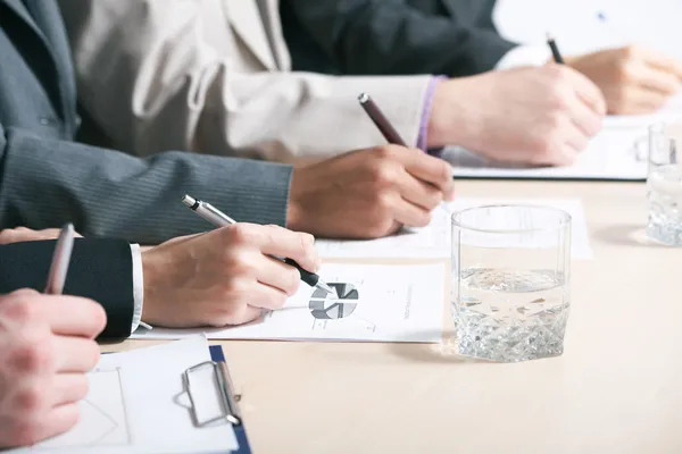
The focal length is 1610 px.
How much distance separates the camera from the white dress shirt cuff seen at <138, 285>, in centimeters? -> 102.5 cm
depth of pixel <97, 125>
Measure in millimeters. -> 1464 mm
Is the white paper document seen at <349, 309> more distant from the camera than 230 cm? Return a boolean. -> false
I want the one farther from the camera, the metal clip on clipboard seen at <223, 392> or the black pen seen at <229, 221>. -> the black pen
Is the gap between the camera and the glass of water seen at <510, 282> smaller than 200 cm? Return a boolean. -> true
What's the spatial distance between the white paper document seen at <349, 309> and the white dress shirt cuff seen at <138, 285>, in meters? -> 0.140 m
